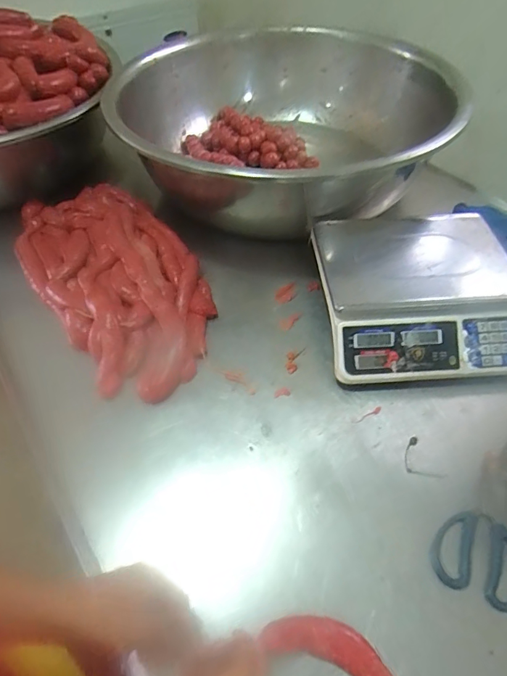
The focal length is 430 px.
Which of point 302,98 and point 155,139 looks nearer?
point 155,139

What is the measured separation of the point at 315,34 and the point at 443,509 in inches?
44.28

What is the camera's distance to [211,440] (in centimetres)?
63.7

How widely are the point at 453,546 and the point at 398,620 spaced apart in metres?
0.113

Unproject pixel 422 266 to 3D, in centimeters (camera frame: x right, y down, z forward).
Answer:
(28.6, -12.1, 72.3)

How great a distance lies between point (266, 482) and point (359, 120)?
990mm

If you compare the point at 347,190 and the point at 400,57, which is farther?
the point at 400,57

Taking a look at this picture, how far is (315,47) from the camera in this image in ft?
3.623

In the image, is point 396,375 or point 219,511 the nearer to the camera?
point 219,511

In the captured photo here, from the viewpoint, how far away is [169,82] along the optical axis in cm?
108.2

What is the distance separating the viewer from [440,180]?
3.285 ft

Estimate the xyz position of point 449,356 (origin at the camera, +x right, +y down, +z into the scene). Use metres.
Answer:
(0.308, 0.029, 0.671)

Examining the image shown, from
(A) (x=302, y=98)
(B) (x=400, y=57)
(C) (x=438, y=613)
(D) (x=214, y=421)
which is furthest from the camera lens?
(A) (x=302, y=98)

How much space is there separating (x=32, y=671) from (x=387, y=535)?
431 millimetres

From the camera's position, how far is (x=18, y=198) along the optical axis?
949 mm

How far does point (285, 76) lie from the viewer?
1.171 metres

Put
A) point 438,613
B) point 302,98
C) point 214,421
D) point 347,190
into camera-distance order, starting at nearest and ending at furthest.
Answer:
point 438,613
point 214,421
point 347,190
point 302,98

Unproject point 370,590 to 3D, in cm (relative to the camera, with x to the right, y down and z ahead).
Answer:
(14.5, 31.1, 52.8)

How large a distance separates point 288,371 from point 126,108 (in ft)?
2.370

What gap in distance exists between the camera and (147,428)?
2.138 ft

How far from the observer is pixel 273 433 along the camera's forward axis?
2.101ft

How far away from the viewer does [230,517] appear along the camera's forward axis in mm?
598

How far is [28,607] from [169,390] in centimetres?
35.6
